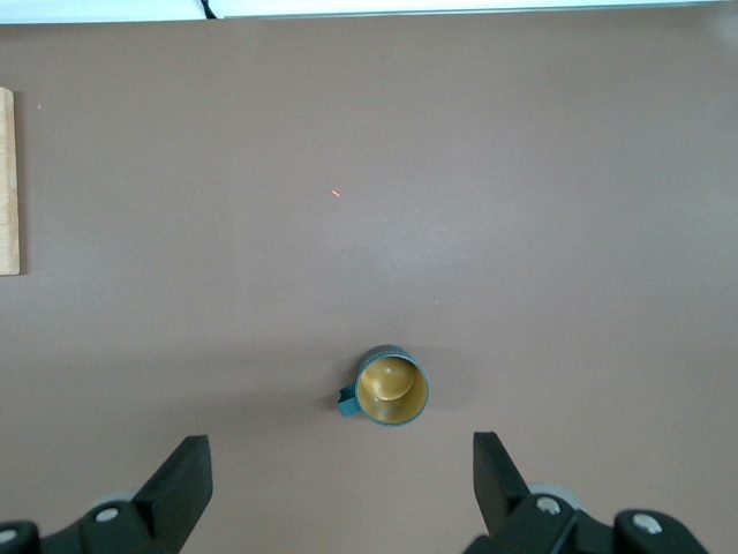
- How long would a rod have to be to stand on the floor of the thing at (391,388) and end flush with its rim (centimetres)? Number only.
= 7.2
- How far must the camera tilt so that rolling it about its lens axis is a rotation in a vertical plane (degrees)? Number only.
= 89
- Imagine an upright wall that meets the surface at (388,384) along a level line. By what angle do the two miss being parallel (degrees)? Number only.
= 86
